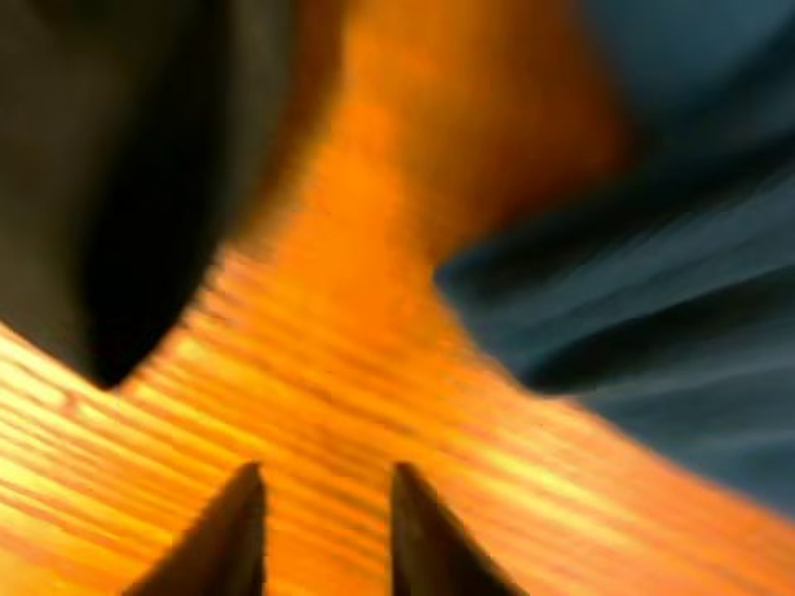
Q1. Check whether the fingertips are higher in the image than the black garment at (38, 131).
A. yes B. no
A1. B

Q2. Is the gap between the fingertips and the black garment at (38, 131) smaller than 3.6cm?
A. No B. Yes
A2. A

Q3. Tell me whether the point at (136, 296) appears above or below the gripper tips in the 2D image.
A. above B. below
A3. A

